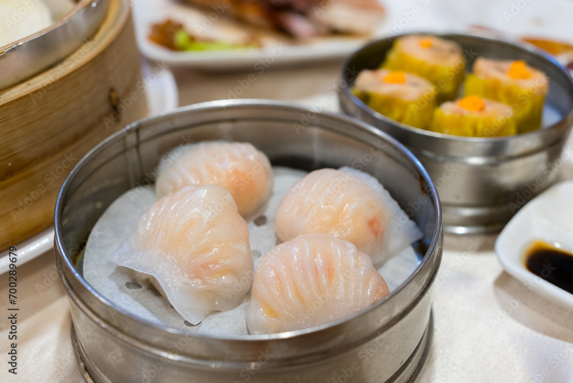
1. What's the camera's distance to the yellow dumpling wrapper @ (473, 118)?
1: 34.9 cm
2: 11.8 cm
3: 16.9 cm
4: 24.3 cm
1
2. what's the real distance the translucent dumpling wrapper @ (347, 213) to point (383, 321)
1: 6.0 cm
2: 4.1 cm
1
3. the translucent dumpling wrapper @ (347, 213) further than 23 cm from cam
1: Yes
2: No
1
4. The yellow dumpling wrapper @ (473, 118) is how far from point (156, 295)?
1: 27.7 cm
2: 9.6 cm
3: 16.3 cm
4: 46.9 cm
3
